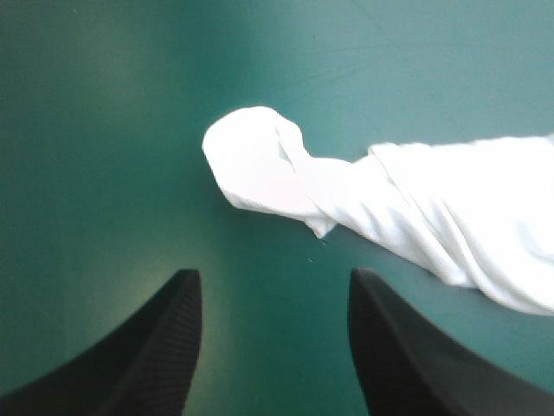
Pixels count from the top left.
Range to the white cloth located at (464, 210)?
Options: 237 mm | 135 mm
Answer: 237 mm
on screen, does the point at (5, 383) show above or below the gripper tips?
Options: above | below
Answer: below
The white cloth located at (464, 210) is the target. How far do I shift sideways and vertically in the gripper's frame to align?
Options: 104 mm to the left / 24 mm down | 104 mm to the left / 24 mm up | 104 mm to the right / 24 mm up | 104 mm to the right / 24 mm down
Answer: 104 mm to the right / 24 mm down
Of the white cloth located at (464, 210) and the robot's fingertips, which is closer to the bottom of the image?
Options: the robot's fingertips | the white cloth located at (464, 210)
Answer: the robot's fingertips
